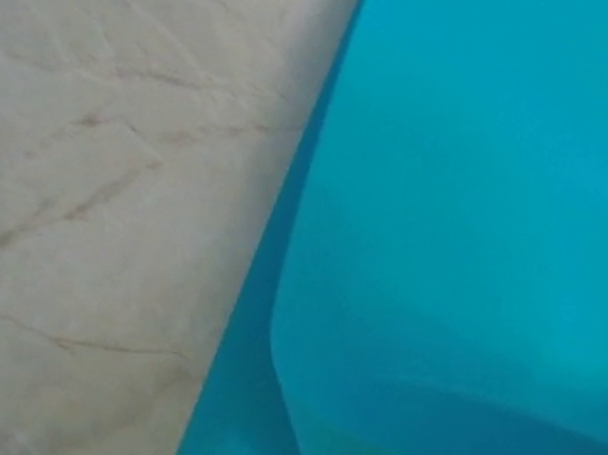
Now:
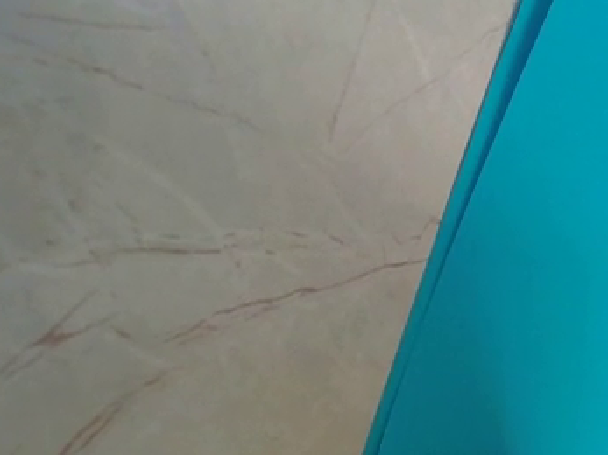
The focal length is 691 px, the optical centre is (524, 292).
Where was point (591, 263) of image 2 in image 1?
[478, 157]
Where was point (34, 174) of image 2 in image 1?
[85, 19]
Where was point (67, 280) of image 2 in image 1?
[101, 93]
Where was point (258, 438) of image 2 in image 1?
[223, 233]
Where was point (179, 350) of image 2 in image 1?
[171, 156]
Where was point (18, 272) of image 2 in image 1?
[71, 80]
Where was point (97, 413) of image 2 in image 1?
[114, 187]
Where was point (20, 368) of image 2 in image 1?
[68, 144]
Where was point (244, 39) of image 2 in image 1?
out of view
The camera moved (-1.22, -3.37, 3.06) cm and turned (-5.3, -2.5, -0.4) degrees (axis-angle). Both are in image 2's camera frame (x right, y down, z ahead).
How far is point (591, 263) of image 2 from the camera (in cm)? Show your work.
Same point in image 1: (478, 157)
Lens distortion: small
Corrected for the turn = (478, 157) rotated by (5.3, 2.5, 0.4) degrees = (509, 89)
Shift in y = 89 − 263 = -174 px
Pixels from centre = 89 − 292 = -203 px
Depth = (focal length × move down − pixels from centre × move ahead) ÷ shift = (691 × (-3.37) − (-203) × 3.06) ÷ (-174) = (-2328.67 − (-621.18)) ÷ (-174) = -1707.49 ÷ (-174) = 9.8 cm
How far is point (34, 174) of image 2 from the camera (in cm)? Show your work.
Same point in image 1: (85, 19)
Lens distortion: too large to triangulate
Estimated depth ≈ 5.5 cm
